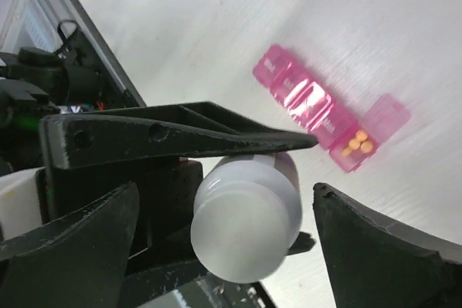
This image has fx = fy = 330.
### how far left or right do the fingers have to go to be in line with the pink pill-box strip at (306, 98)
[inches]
3.0 in right

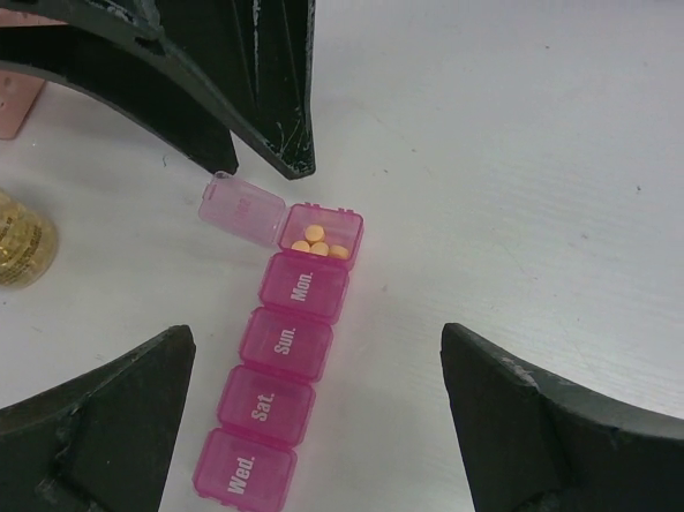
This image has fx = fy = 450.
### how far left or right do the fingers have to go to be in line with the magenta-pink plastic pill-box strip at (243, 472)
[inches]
1.2 in left

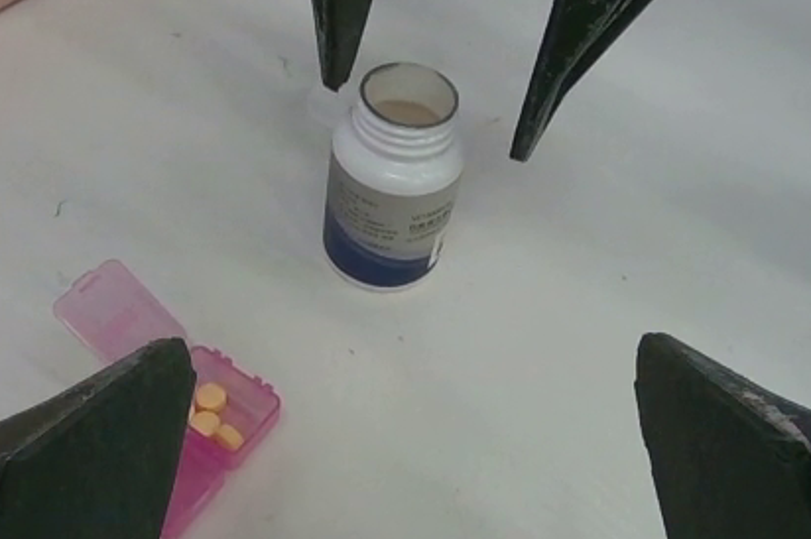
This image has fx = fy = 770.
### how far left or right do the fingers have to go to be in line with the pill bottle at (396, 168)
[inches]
0.2 in left

